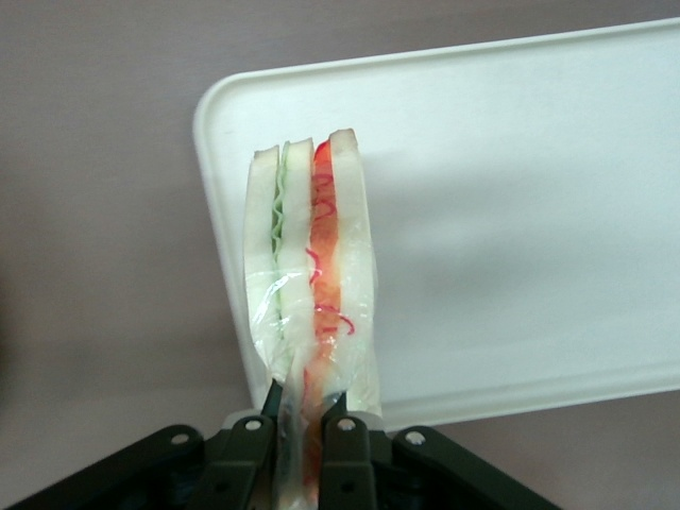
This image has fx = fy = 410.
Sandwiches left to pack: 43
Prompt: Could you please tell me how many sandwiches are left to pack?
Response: 43 sandwiches

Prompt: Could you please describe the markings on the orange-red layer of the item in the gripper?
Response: Thin, curly pinkish-red squiggles

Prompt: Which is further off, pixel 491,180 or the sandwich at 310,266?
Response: That's pixel 491,180.

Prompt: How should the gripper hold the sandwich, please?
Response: Gently, without squeezing it

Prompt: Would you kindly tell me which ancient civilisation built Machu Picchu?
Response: Machu Picchu was built by the Inca civilisation.

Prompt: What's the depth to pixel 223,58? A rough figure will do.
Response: 0.25 meters, roughly.

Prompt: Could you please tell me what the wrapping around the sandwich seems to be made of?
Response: It seems to be made of thin, clear plastic.

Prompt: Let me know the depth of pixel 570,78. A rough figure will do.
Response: The depth is 0.26 meters.

